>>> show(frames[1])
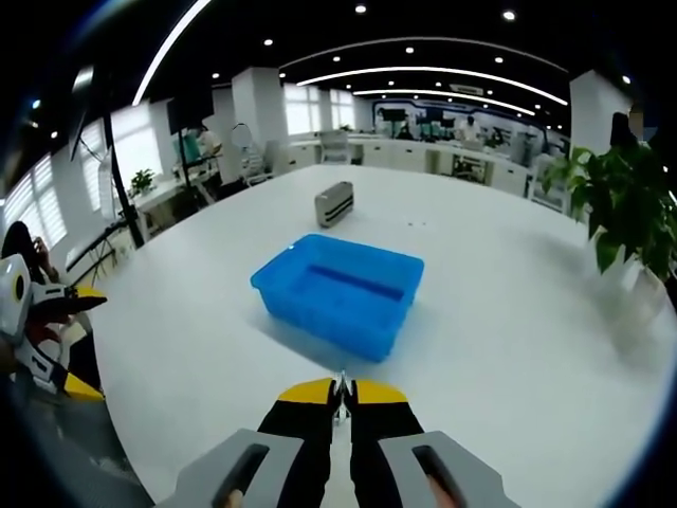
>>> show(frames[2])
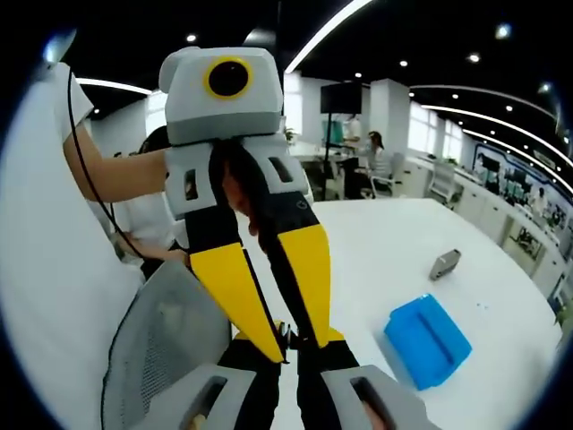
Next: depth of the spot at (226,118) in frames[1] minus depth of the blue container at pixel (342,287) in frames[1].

around 3.17 m

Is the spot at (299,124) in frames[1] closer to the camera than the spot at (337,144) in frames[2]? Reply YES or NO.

NO

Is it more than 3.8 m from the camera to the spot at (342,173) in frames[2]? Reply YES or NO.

NO

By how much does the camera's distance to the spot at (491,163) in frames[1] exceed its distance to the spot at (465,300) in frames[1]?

around 1.60 m

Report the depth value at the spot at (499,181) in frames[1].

around 1.81 m

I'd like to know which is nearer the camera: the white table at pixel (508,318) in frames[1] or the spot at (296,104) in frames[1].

the white table at pixel (508,318) in frames[1]

